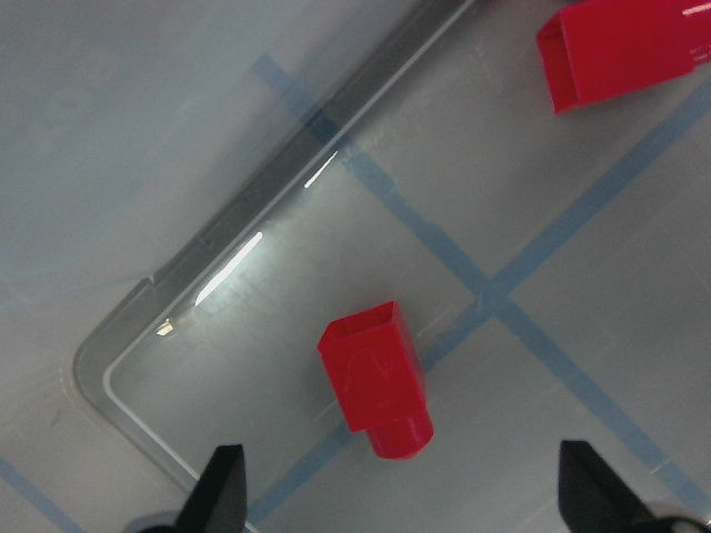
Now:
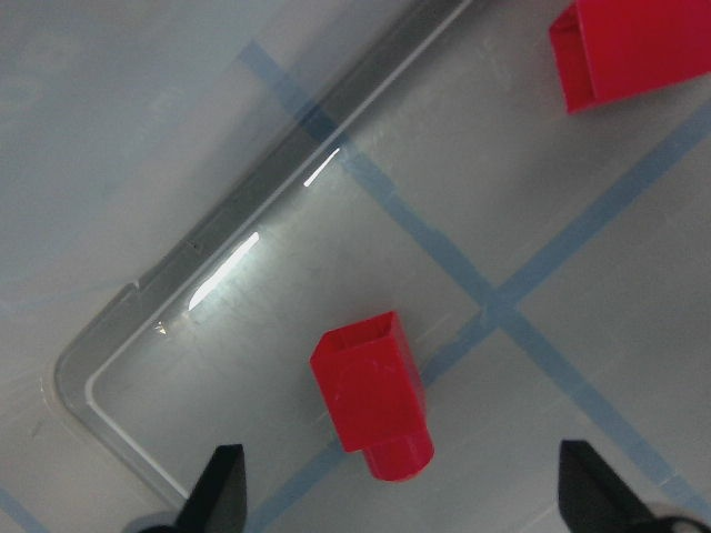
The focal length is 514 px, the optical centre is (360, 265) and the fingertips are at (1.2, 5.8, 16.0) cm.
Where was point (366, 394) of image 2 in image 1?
[370, 377]
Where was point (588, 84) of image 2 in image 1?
[572, 87]
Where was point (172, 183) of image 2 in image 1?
[187, 183]
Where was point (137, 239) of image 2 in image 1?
[153, 236]
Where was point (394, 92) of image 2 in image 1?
[393, 96]
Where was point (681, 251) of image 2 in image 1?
[665, 243]
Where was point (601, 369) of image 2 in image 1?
[594, 357]
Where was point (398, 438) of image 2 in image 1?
[399, 418]
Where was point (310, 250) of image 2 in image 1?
[315, 244]
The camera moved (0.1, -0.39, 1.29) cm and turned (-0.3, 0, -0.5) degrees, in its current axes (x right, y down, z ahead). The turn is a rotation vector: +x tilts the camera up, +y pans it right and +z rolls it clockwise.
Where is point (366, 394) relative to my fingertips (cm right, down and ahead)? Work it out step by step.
Same point in image 1: (370, 377)
Lens distortion: small
With the camera's turn undone = (370, 377) rotated by (0.3, 0, 0.5) degrees = (369, 374)
Parallax in y = 374 - 394 = -20 px
Pixels from centre = 374 - 265 = 109 px
Depth = (focal length × move down - pixels from centre × move ahead) / parallax = (514 × (-0.39) - 109 × 1.29) / (-20) = (-200.46 - 140.61) / (-20) = -341.07 / (-20) = 17.1 cm
Right of the camera = (x - centre x) × depth / focal length = (366 - 360) × 17.1 / 514 = 0.2 cm
Down from the camera = (y - centre y) × depth / focal length = (394 - 265) × 17.1 / 514 = 4.3 cm
From the fingertips = (right, down, depth) - fingertips = (0.2, 4.3, 17.1) - (1.2, 5.8, 16.0) = (-1.0, -1.5, 1.1) cm
Is that point where the fingertips would close? maybe
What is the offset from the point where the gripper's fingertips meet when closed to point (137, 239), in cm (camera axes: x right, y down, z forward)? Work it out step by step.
Same point in image 1: (153, 236)
Lens distortion: small
With the camera's turn undone = (153, 236) rotated by (0.3, 0, 0.5) degrees = (153, 231)
Parallax in x = 153 - 137 = 16 px
Pixels from centre = 153 - 360 = -207 px
Depth = (focal length × move right - pixels from centre × move ahead) / parallax = (514 × 0.1 - (-207) × 1.29) / 16 = (51.4 - (-267.03)) / 16 = 318.43 / 16 = 19.9 cm
Right of the camera = (x - centre x) × depth / focal length = (137 - 360) × 19.9 / 514 = -8.6 cm
Down from the camera = (y - centre y) × depth / focal length = (239 - 265) × 19.9 / 514 = -1.0 cm
From the fingertips = (right, down, depth) - fingertips = (-8.6, -1.0, 19.9) - (1.2, 5.8, 16.0) = (-9.8, -6.8, 3.9) cm
Is that point where the fingertips would close? no
